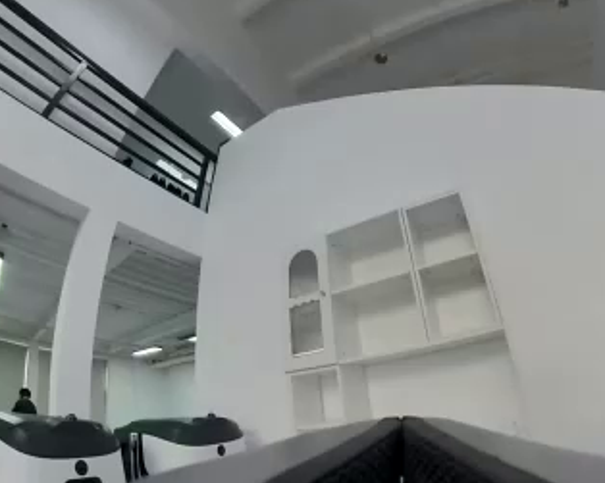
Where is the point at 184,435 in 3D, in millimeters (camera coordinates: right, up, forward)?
(-608, -866, 1223)

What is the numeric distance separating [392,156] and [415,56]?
3.812 metres

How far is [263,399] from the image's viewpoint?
1657 mm

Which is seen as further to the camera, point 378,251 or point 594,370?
point 378,251

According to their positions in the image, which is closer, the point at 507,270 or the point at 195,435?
the point at 507,270

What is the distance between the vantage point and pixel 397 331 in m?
1.307

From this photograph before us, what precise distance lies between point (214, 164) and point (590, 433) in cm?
383.6

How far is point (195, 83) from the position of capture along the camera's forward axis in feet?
13.527

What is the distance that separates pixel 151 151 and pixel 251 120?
217.5cm

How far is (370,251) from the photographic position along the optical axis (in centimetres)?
158.9

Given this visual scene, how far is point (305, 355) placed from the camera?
1280mm

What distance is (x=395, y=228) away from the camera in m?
1.434

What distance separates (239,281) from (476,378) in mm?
1703

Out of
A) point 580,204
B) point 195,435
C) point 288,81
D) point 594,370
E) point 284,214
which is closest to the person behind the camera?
point 594,370

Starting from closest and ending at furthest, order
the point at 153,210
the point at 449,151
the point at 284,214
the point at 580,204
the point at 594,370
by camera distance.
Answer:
the point at 594,370
the point at 580,204
the point at 449,151
the point at 284,214
the point at 153,210

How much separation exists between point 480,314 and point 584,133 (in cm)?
121.0

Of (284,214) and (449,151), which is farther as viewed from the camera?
(284,214)

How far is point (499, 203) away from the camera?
4.024ft

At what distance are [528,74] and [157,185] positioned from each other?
5713 millimetres

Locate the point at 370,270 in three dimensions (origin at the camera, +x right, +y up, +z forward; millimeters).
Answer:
(363, -155, 1548)

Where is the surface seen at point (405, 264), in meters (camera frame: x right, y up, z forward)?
(0.523, -0.115, 1.433)

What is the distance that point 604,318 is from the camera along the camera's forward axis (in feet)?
2.416

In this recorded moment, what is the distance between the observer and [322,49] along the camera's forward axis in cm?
453.2
